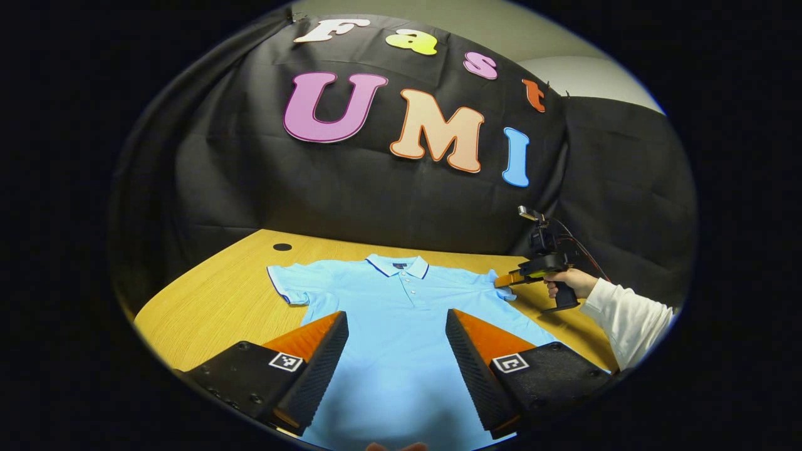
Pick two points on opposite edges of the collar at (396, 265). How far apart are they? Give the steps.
Physical size ≈ 14.4 cm
Edges: (371, 264), (428, 268)
Apparent size = √((428 − 371)² + (268 − 264)²) = 57 px
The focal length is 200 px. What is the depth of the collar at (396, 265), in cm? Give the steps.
Distance = focal length × physical size ÷ apparent size = 200 × 14.4 ÷ 57 = 50.5 cm
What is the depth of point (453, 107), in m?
0.56
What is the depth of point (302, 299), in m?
0.28
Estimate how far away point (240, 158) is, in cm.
45.8
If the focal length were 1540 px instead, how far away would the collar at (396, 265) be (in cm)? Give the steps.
Distance = focal length × physical size ÷ apparent size = 1540 × 14.4 ÷ 57 = 389.1 cm
